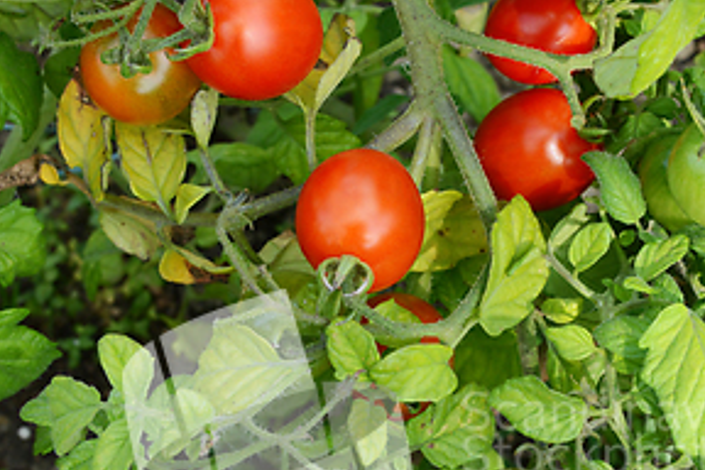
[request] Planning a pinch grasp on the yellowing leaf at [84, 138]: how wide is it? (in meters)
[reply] A gripper closing on the yellowing leaf at [84, 138] needs an opening of about 0.014 meters.
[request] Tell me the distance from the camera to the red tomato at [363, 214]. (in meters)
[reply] The camera depth at the red tomato at [363, 214] is 0.316 meters.
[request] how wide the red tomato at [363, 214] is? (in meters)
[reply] The true width of the red tomato at [363, 214] is 0.031 meters.
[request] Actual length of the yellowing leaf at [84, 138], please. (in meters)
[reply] End to end, the yellowing leaf at [84, 138] spans about 0.033 meters.
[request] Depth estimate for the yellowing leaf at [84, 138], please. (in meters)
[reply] In camera coordinates, the yellowing leaf at [84, 138] has a depth of 0.363 meters.
